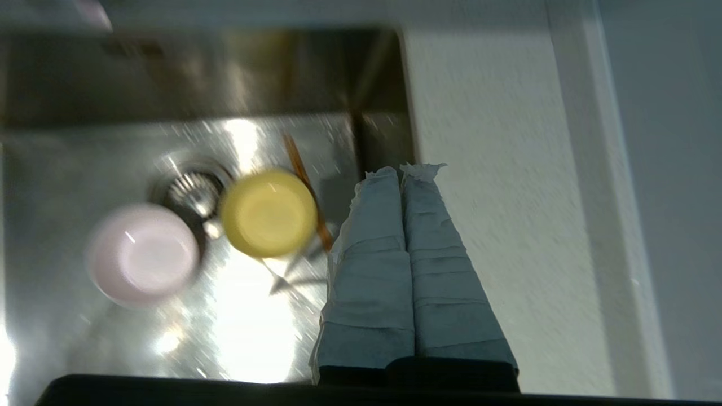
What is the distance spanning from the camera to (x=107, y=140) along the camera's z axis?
48.7cm

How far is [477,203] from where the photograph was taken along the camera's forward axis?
0.34 m

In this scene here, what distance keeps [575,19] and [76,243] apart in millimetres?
655

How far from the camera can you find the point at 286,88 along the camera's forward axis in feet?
1.51

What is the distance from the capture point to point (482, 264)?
0.34m

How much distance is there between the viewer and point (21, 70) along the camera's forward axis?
0.36m

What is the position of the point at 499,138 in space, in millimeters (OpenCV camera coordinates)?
(136, -65, 362)

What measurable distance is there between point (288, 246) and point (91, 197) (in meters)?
0.27

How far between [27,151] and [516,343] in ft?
2.05

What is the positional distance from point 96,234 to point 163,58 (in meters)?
0.23

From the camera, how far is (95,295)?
464 mm

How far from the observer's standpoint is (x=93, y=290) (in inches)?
18.27

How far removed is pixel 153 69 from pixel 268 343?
1.177 feet

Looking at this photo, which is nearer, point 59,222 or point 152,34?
point 152,34

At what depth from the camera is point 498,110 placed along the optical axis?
367 mm

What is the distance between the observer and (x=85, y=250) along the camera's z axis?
468 mm

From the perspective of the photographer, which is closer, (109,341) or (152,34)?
(152,34)

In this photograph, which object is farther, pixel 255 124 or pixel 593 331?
pixel 255 124

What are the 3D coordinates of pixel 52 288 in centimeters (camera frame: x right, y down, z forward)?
(-39.3, 10.8, 45.6)

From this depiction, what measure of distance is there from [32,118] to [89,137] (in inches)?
2.34

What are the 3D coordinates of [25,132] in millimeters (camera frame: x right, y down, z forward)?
(-438, -93, 468)
